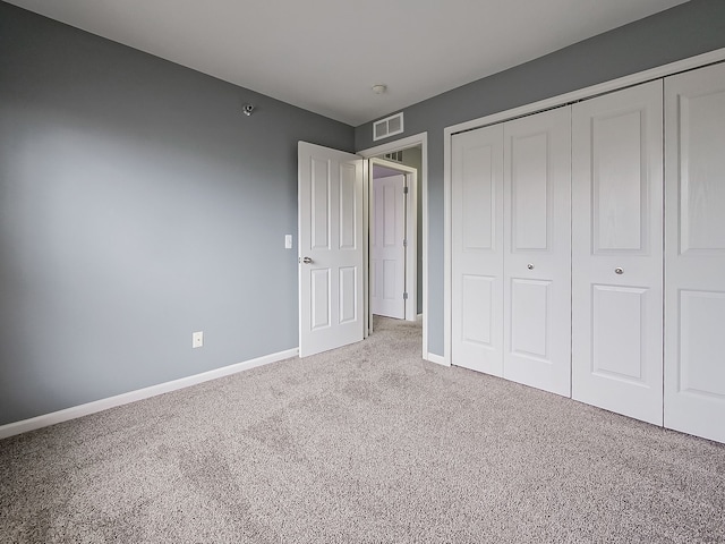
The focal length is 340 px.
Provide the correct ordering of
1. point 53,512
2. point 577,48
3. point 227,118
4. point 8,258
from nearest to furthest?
point 53,512
point 8,258
point 577,48
point 227,118

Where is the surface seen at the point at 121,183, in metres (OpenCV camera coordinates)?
(-1.63, -0.60, 2.27)

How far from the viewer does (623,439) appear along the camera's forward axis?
1.86 metres

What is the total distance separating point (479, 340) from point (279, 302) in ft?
6.07

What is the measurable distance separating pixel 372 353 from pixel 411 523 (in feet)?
7.00

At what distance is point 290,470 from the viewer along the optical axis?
1594mm

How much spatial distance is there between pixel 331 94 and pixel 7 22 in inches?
81.8

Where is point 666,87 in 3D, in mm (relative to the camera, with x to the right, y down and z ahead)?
(1733, -1049, 1911)

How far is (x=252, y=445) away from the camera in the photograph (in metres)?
1.80

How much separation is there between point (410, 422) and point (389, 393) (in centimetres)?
42

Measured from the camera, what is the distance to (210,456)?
172 centimetres

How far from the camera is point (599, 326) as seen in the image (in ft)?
7.24

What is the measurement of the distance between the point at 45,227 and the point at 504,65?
129 inches

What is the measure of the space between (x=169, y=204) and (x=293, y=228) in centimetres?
112

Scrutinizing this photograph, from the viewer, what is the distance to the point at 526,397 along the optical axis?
7.86ft

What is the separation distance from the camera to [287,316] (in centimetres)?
327

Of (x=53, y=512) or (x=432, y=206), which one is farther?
(x=432, y=206)

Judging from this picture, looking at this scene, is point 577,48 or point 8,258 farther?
point 577,48

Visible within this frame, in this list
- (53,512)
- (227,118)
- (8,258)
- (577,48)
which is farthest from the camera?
(227,118)

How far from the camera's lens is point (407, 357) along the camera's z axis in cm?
327

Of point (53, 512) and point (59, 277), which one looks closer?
point (53, 512)

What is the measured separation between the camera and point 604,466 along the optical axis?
1623 mm

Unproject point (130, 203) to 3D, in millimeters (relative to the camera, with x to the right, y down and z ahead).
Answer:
(-1596, -472, 2311)
